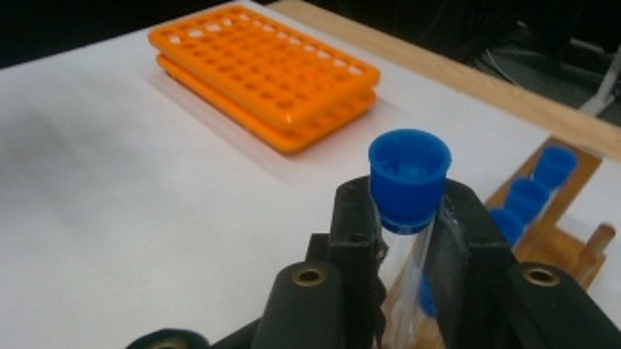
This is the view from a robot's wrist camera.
**Estimate the actual length of the blue cap at (409, 154). A rough figure will do. Write numbers in words.**
nineteen millimetres

**From the camera, how far is the blue cap at (409, 154)? A rough figure will do. Write numbers in words.**
seventy-five millimetres

**How broad is the blue cap at (409, 154)? A rough figure will do. Write numbers in words.**
thirteen millimetres

